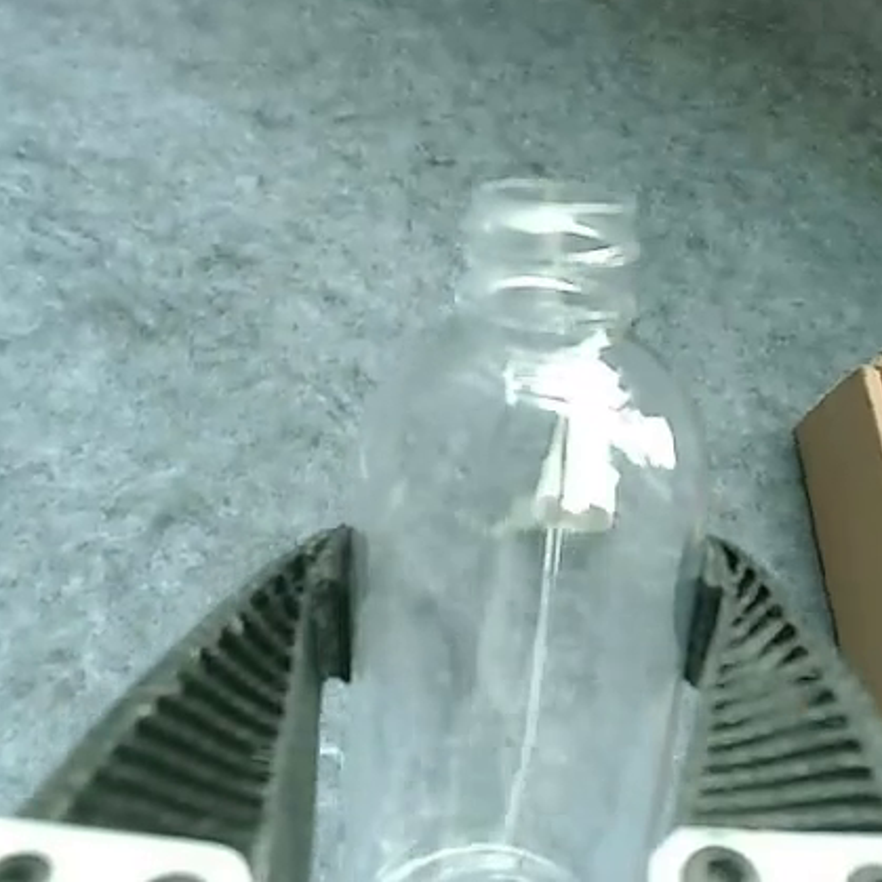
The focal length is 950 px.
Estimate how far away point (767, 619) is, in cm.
10.7
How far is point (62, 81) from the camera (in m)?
0.286
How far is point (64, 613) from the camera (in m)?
0.218
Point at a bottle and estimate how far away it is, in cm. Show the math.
Location: (535, 472)
Edge pixels: (355, 526), (696, 543)
Apparent size = sqrt((696 - 355)**2 + (543 - 526)**2) = 341 px
Actual size ~ 4.1 cm
Distance from the camera = focal length * actual size / apparent size = 950 * 4.1 / 341 = 11.4 cm
